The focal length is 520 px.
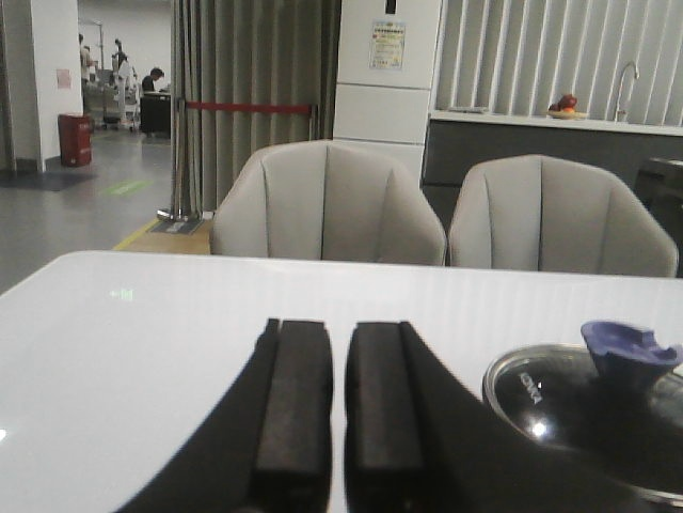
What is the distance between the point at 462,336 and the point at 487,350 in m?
0.038

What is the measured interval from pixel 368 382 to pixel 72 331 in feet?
1.918

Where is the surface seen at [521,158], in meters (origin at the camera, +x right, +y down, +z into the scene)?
(0.419, -0.173, 1.230)

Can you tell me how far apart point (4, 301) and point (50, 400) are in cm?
25.0

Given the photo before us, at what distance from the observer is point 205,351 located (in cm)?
56.5

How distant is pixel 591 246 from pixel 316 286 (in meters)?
0.714

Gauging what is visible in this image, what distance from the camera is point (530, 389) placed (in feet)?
1.163

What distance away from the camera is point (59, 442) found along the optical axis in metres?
0.410

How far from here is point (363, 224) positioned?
1.140 m

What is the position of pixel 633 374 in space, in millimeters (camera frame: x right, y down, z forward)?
(176, 86, 319)

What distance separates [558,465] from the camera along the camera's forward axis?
0.237ft

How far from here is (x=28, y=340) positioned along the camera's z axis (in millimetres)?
561

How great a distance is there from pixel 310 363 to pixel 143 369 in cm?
48.0

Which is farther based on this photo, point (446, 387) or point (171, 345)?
point (171, 345)

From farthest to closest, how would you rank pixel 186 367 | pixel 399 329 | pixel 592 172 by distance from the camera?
pixel 592 172 → pixel 186 367 → pixel 399 329

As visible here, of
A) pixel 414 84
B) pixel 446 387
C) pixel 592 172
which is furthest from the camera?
pixel 414 84

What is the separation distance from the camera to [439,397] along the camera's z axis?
86mm

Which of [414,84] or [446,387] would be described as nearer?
[446,387]

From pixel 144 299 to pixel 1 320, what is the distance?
0.155m

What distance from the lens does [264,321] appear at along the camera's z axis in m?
0.648

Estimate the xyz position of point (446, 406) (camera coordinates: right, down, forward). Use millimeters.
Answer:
(17, 28, 83)

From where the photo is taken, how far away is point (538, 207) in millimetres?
1205

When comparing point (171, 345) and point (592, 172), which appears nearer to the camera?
point (171, 345)
